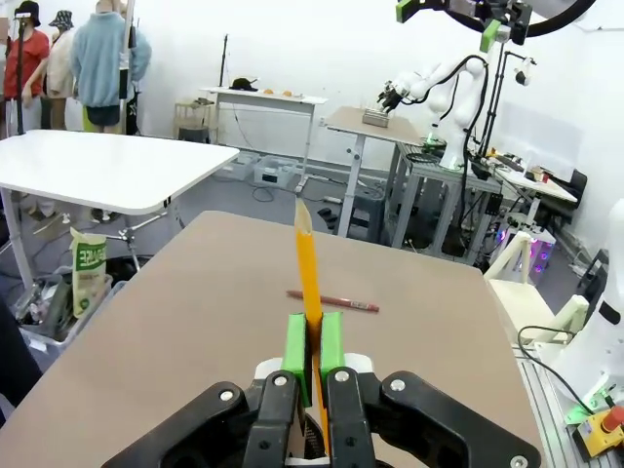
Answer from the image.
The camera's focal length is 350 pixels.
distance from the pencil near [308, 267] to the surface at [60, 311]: 1.6 metres.
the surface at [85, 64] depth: 1.8 metres.
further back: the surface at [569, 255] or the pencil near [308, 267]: The surface at [569, 255].
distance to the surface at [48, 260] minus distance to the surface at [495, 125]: -0.5 metres.
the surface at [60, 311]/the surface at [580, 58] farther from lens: The surface at [580, 58].
